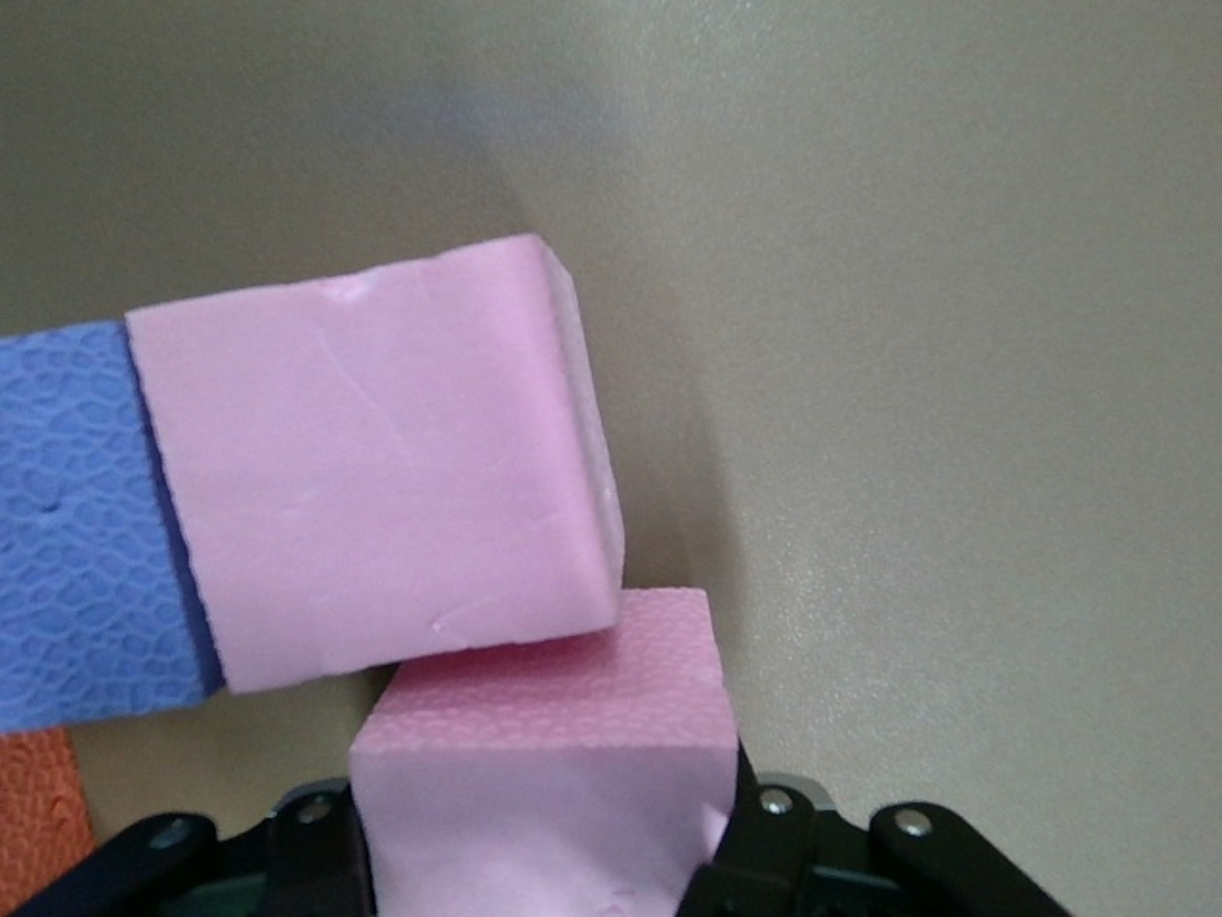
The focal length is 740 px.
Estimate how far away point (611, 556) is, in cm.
12.0
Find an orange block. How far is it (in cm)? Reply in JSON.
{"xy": [39, 812], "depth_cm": 16.3}
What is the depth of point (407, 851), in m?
0.113
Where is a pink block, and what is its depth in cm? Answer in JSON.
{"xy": [545, 795], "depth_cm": 11.1}
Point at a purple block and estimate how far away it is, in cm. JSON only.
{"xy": [79, 526], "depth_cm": 10.8}
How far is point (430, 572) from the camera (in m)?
0.108
